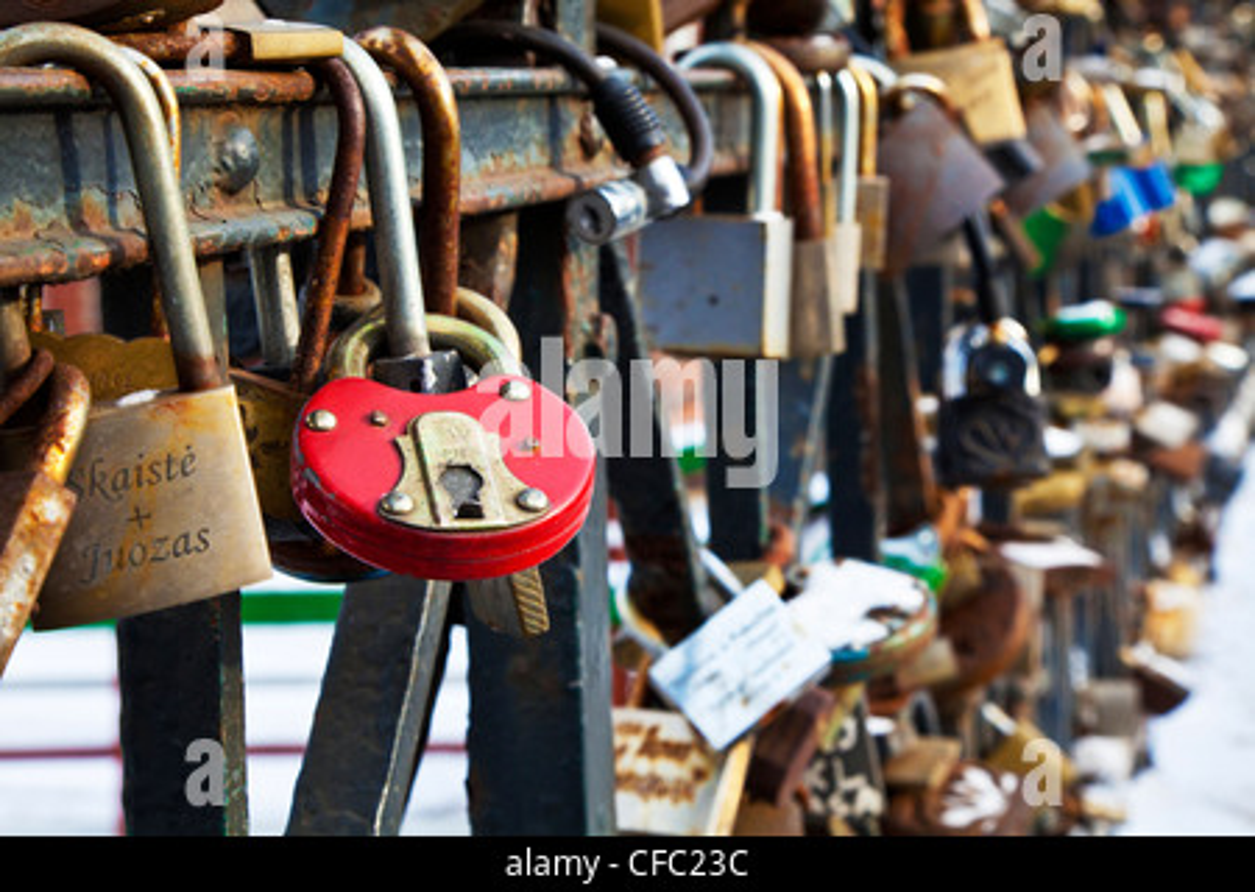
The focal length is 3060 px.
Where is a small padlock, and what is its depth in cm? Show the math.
Position in the image: (726, 246)
Edge pixels: (709, 355), (757, 54)
Size in pixels = sqrt((757 - 709)^2 + (355 - 54)^2) = 305 px
True size: about 9.5 cm
Depth = focal length * true size / size in pixels = 3060 * 9.5 / 305 = 95.3 cm
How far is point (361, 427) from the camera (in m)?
0.635
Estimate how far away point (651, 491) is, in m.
0.925
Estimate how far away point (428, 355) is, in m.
0.656
